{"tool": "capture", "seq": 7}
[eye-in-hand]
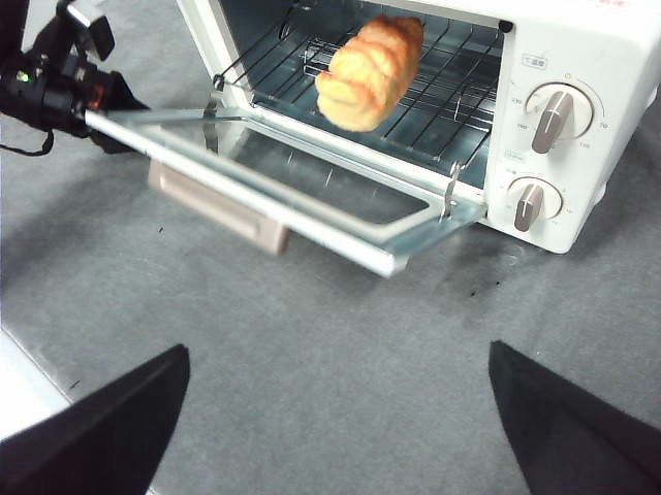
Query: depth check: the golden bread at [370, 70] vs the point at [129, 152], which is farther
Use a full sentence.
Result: Between the golden bread at [370, 70] and the point at [129, 152], the more distant from the lens is the point at [129, 152].
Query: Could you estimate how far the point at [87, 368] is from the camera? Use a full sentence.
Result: The range from the camera to the point at [87, 368] is 38.8 centimetres.
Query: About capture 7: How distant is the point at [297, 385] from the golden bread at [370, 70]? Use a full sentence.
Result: Measured point to point, the golden bread at [370, 70] and the point at [297, 385] are 24.7 centimetres apart.
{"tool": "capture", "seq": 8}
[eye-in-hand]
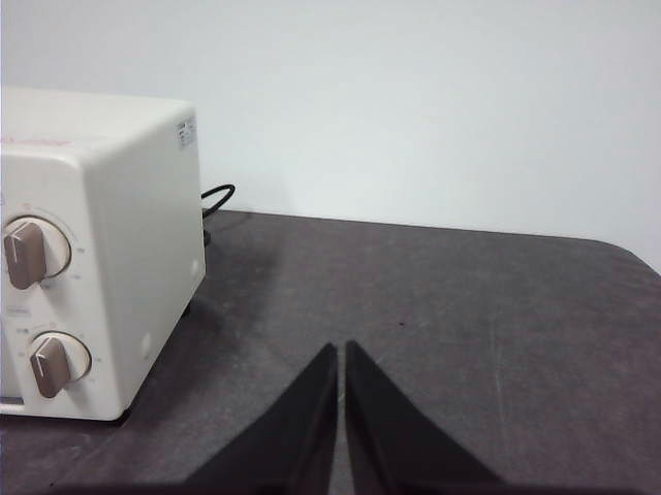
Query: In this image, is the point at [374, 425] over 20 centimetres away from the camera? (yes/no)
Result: no
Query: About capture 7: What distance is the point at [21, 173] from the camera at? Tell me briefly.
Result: The point at [21, 173] sits 54.9 centimetres from the camera.
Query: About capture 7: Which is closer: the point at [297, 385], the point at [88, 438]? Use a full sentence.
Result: Comparing the point at [297, 385] and the point at [88, 438], the smaller distance from the camera belongs to the point at [88, 438].
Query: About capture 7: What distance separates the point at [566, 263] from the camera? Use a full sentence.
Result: The picture puts the point at [566, 263] at a depth of 37.8 centimetres.
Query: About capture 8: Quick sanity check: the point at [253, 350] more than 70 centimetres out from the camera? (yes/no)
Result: no
